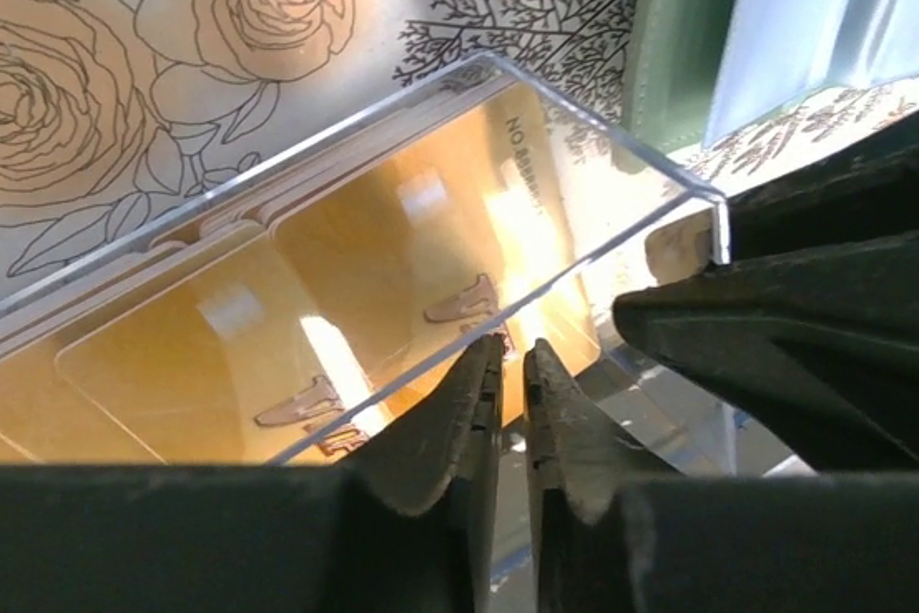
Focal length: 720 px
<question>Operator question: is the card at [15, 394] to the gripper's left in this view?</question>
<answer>Yes.</answer>
